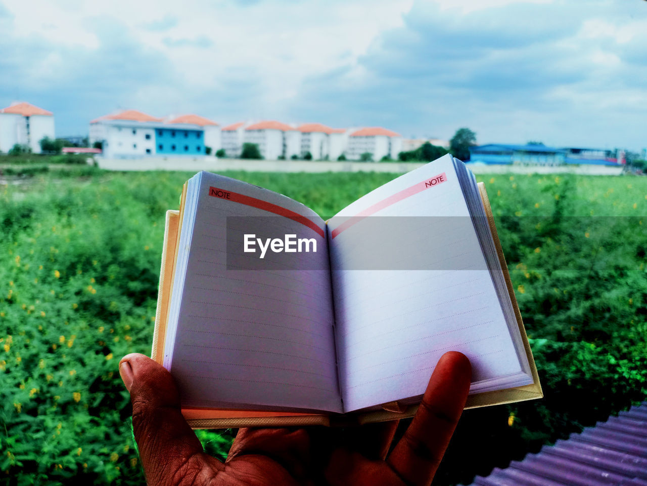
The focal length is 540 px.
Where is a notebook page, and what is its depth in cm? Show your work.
Location: (413, 291)
Edge pixels: (404, 175), (421, 393)
Apparent size = sqrt((421 - 404)**2 + (393 - 175)**2) = 219 px
Actual size ~ 9.1 cm
Distance = focal length * actual size / apparent size = 540 * 9.1 / 219 = 22.4 cm
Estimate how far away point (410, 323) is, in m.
0.22
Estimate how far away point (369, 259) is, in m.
0.24
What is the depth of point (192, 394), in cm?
20.5
